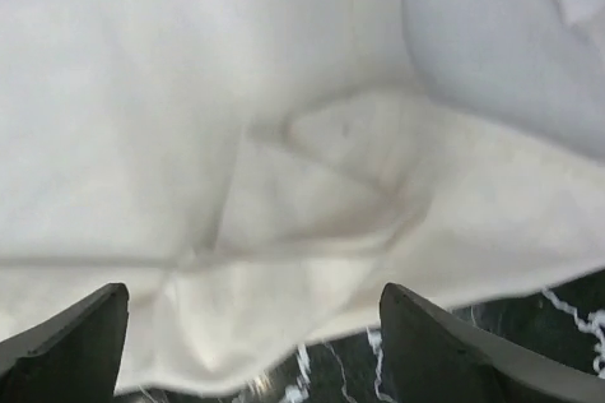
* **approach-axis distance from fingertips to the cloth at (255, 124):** 4.6 in
